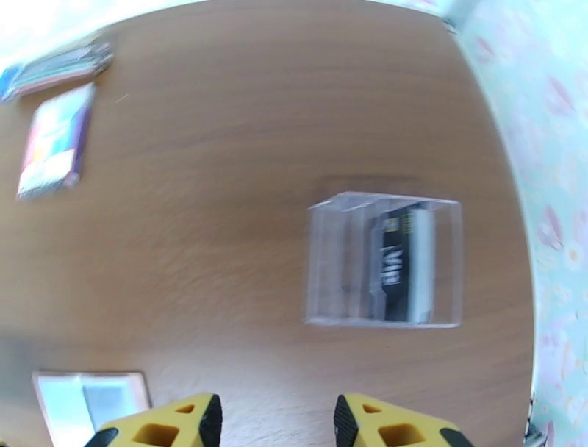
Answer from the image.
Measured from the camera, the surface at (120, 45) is 12.2 in away.
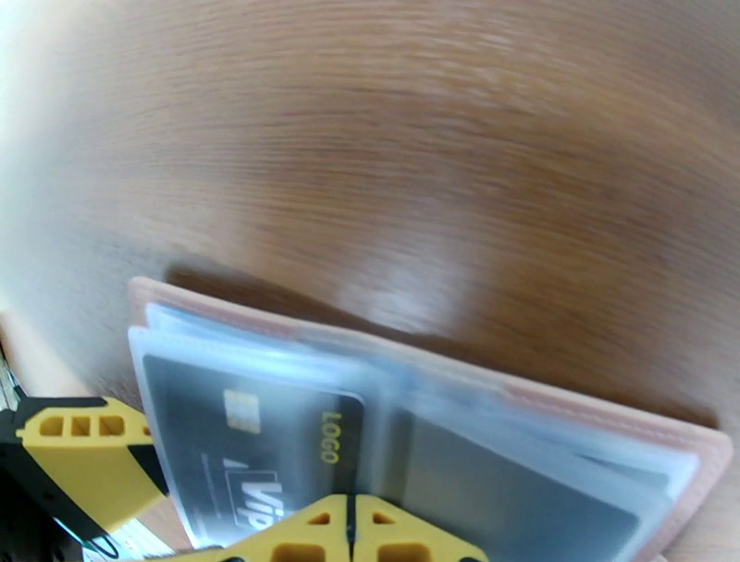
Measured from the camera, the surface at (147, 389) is 3.5 in away.
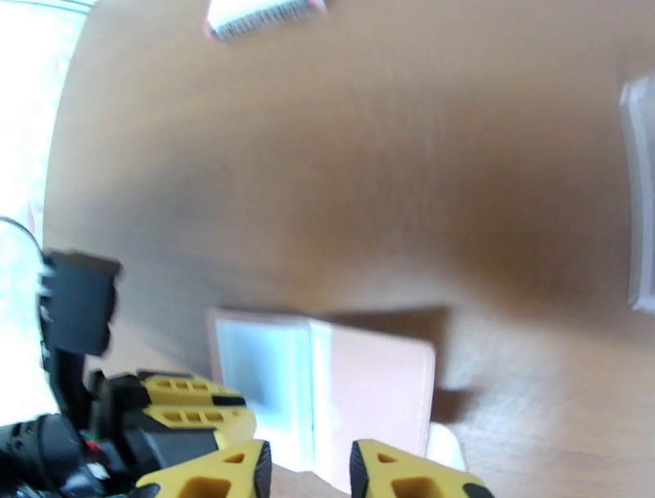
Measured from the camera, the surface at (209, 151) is 8.8 in away.
